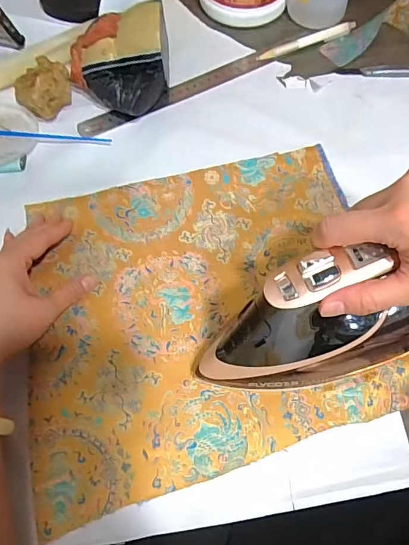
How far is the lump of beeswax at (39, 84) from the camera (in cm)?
47.2
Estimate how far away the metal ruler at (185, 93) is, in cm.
50.2
